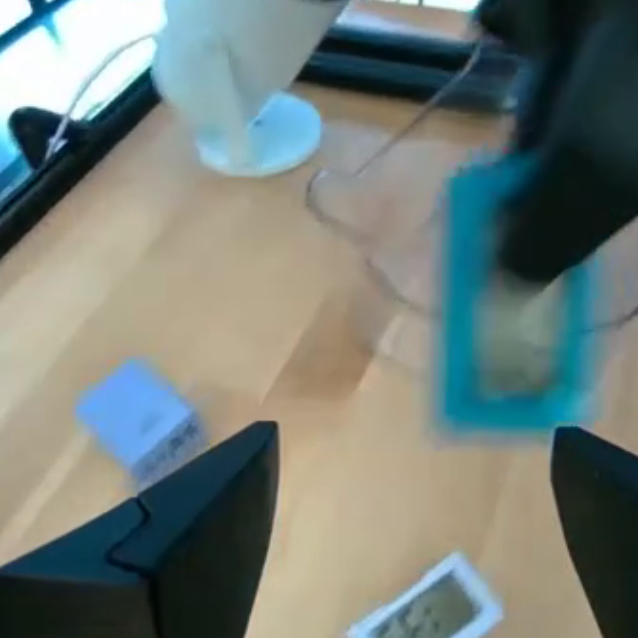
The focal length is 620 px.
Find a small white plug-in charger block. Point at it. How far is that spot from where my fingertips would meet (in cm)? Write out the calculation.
Where the fingertips would meet: pixel (413, 451), depth ~ 11.0 cm
Small white plug-in charger block: pixel (136, 414), depth ~ 32.8 cm
Forward = object depth - fingertip depth = 32.8 - 11.0 = 21.8 cm
Right of the fingertips ~ -12.7 cm
Down from the fingertips ~ 1.9 cm
Distance = sqrt(forward**2 + right**2 + down**2) = sqrt(21.8**2 + (-12.7)**2 + 1.9**2) = 25.3 cm
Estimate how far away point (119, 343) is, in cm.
39.2
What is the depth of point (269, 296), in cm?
40.9
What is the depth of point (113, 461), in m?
0.342
